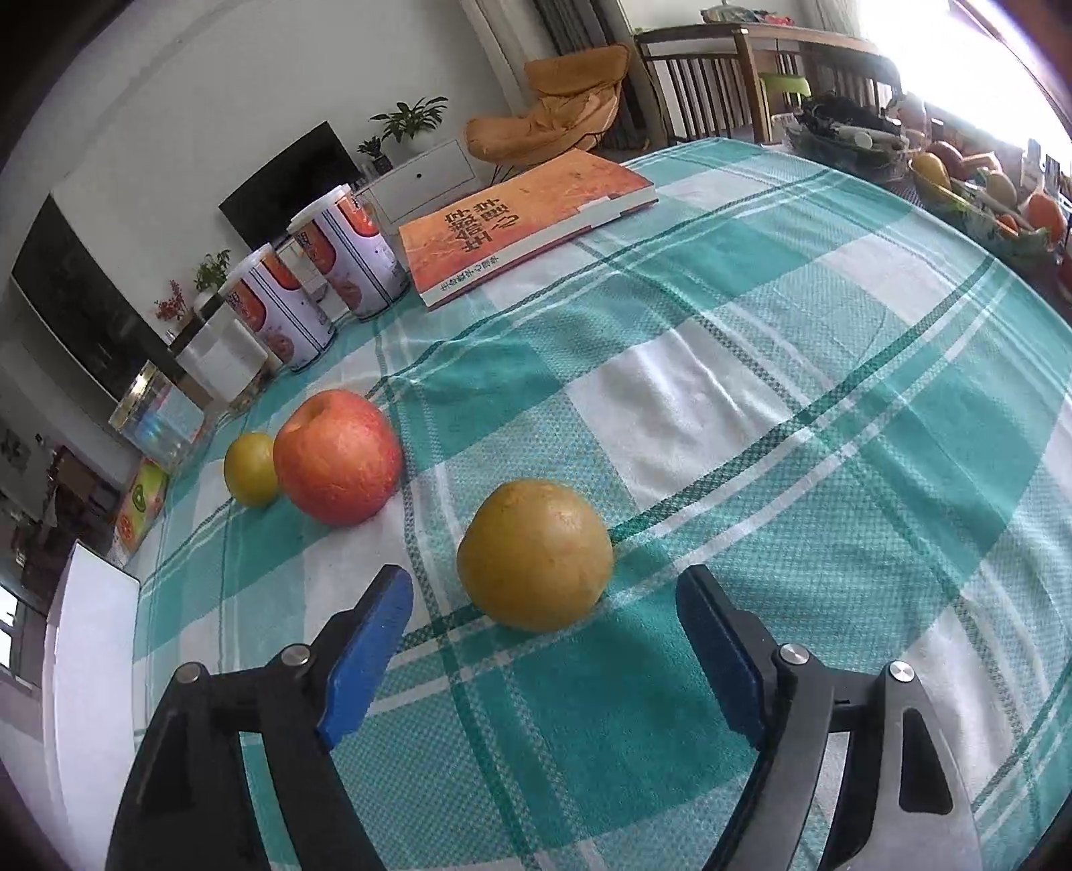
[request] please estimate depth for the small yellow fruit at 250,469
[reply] 218 millimeters
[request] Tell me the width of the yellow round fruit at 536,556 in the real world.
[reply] 45 millimeters
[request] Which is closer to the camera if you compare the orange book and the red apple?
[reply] the red apple
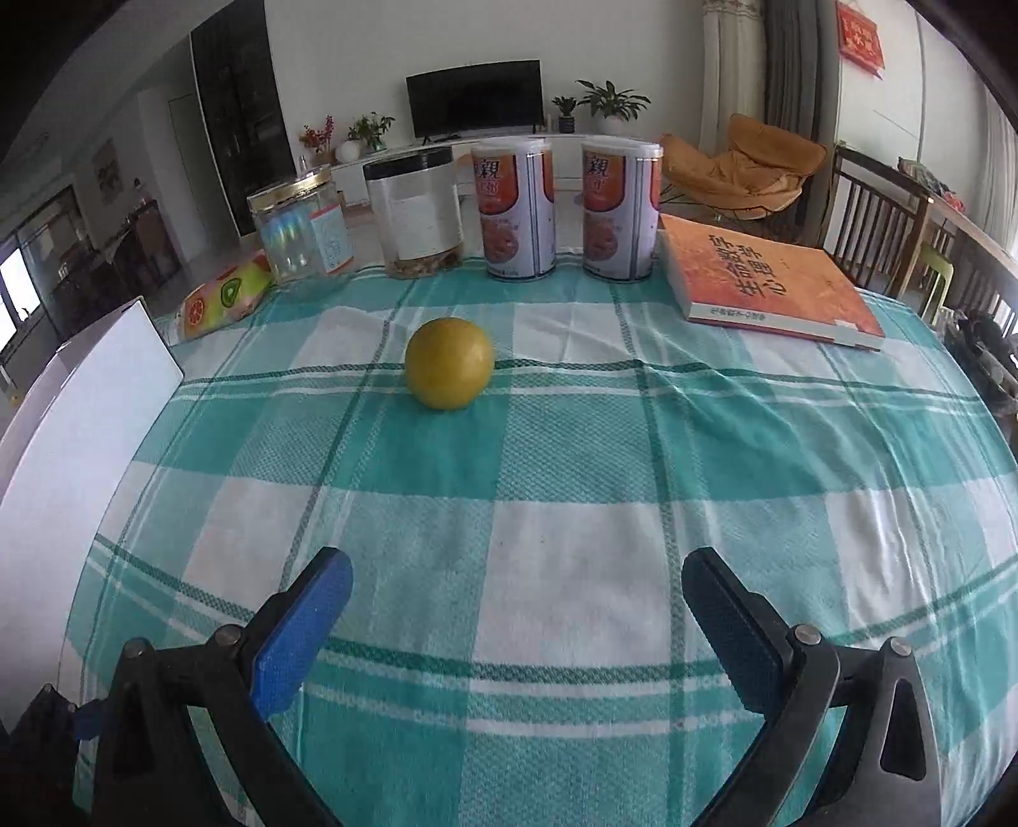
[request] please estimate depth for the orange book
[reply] 257 millimeters
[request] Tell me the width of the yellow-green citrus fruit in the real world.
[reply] 49 millimeters
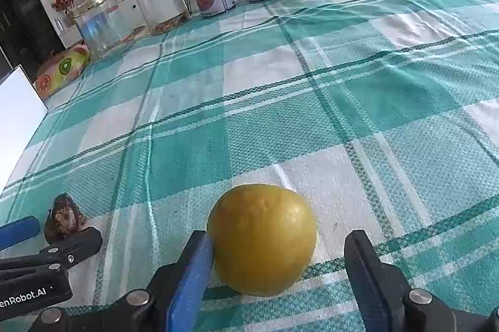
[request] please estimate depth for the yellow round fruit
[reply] 100 millimeters
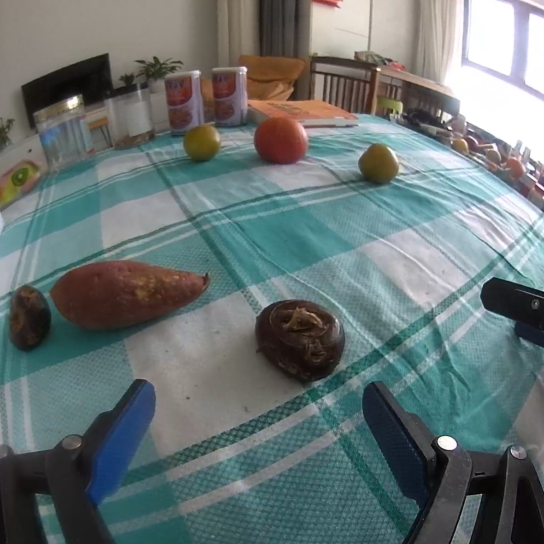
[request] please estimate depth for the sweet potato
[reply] 140 millimeters
